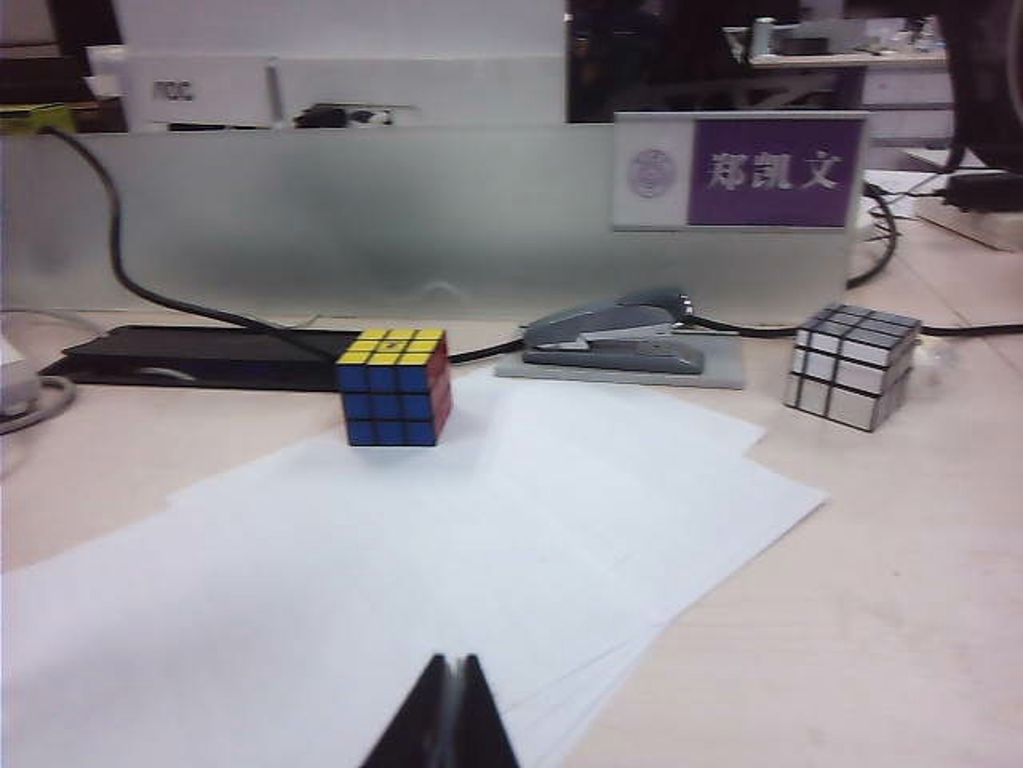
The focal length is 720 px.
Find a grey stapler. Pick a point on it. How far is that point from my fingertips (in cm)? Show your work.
Where the fingertips would meet: pixel (452, 665), depth ≈ 9.6 cm
Grey stapler: pixel (619, 335), depth ≈ 53.5 cm
Ahead = object depth − fingertip depth = 53.5 − 9.6 = 43.9 cm
Right of the fingertips ≈ 8.2 cm
Down from the fingertips ≈ -7.1 cm
Distance = √(ahead² + right² + down²) = √(43.9² + 8.2² + (-7.1)²) = 45.2 cm
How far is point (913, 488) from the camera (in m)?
0.399
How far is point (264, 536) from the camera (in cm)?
38.4
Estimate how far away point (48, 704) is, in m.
0.292
